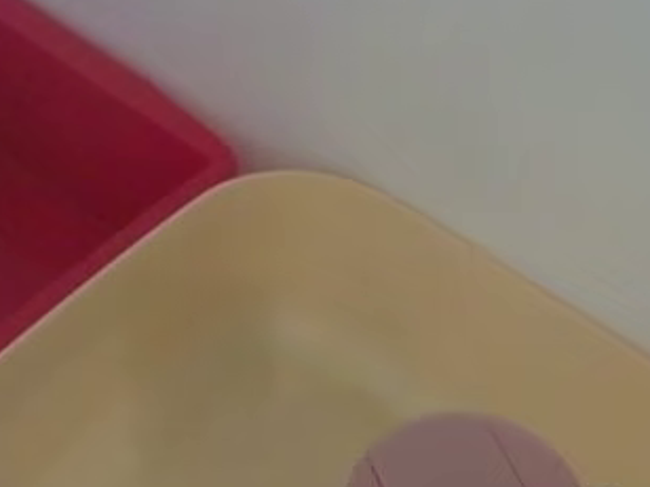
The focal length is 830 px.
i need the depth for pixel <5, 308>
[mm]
About 301 millimetres.

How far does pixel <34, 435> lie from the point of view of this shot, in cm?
Estimated at 24.8 centimetres.

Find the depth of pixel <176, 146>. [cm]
29.4 centimetres.

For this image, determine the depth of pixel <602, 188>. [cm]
24.5 centimetres, roughly.

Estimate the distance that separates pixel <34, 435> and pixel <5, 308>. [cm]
It's about 6.8 centimetres.

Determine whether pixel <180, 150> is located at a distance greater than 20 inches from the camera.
No

